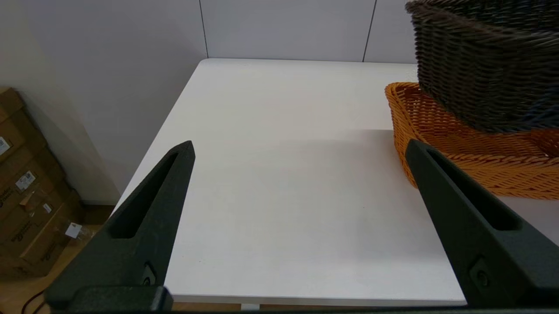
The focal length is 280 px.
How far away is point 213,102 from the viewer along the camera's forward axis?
55.0cm

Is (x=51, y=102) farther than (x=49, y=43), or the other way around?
(x=51, y=102)

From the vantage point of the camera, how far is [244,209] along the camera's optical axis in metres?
0.36

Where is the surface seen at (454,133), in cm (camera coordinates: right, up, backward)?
(29.3, 4.8, -48.0)

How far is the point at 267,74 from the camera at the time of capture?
0.65 m

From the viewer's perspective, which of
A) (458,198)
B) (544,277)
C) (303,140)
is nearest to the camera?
(544,277)

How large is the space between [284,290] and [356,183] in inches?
7.22

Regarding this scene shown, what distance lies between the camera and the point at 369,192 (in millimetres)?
389

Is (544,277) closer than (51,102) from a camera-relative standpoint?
Yes

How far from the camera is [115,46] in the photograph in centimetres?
67.3

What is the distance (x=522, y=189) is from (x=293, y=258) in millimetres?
305

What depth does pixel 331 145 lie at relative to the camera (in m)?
0.46

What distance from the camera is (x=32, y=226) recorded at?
867 mm

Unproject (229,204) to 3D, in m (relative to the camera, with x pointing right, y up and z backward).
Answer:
(-0.070, -0.056, -0.362)

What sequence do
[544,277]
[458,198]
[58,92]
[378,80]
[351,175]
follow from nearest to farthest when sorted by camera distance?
[544,277] < [458,198] < [351,175] < [378,80] < [58,92]

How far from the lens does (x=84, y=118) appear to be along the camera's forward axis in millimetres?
809

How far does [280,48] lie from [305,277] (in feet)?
1.86

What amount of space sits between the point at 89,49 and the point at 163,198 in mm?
784

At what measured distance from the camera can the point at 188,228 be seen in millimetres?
333

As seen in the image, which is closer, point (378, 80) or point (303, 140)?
point (303, 140)

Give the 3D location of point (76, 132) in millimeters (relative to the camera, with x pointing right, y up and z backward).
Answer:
(-644, 88, -868)

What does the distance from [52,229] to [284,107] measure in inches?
37.22

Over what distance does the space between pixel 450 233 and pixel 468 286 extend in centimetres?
1.5
